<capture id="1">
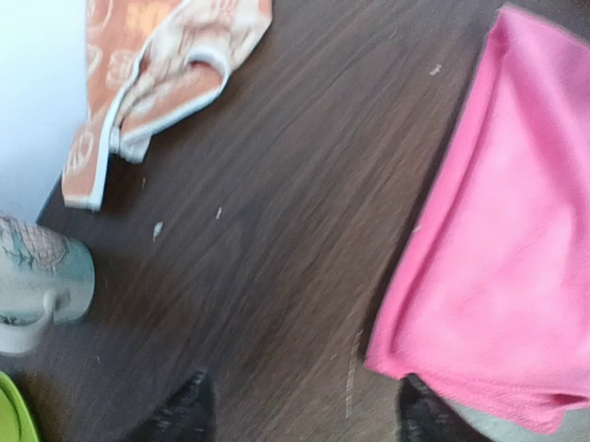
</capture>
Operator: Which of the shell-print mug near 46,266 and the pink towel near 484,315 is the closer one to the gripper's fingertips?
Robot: The pink towel
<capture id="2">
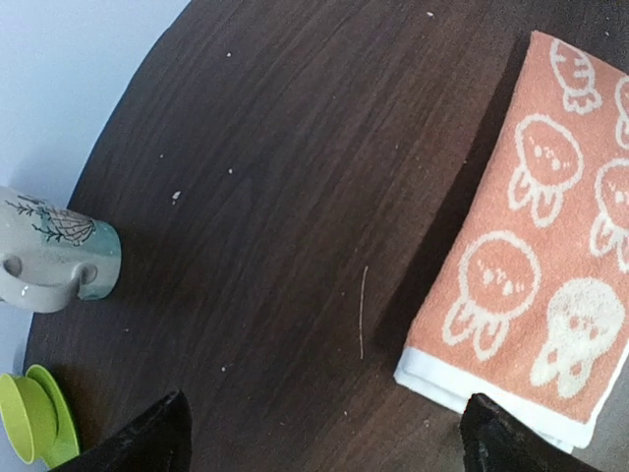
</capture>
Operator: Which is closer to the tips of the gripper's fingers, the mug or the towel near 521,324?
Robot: The towel
